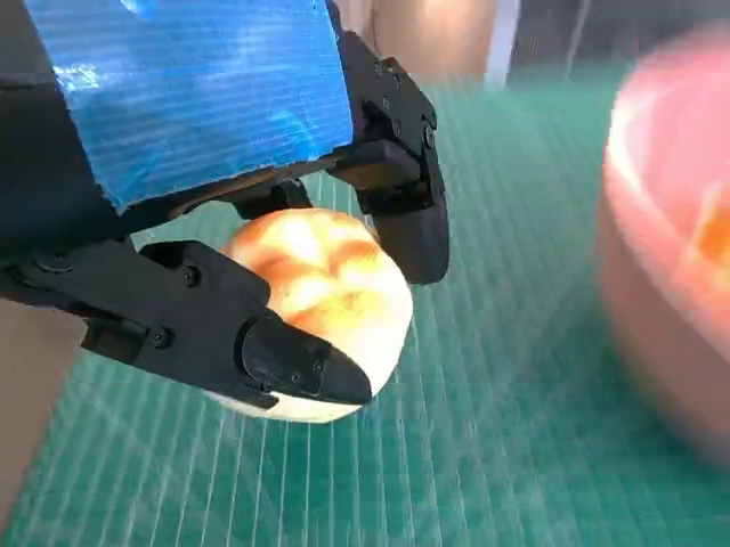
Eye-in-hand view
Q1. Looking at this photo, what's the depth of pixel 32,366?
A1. 8.3 inches.

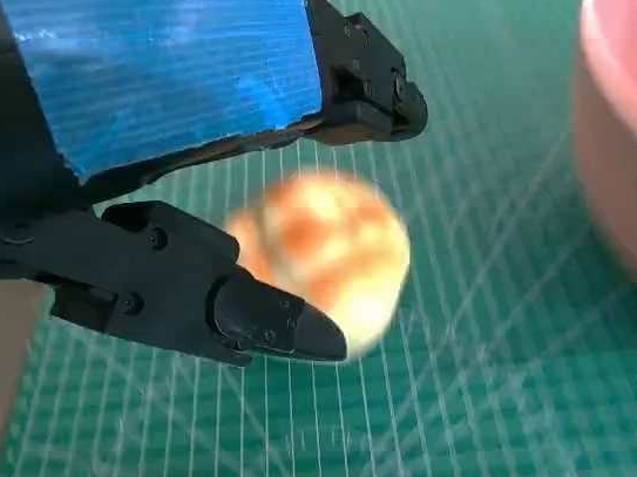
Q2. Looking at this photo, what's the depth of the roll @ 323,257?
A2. 6.2 inches.

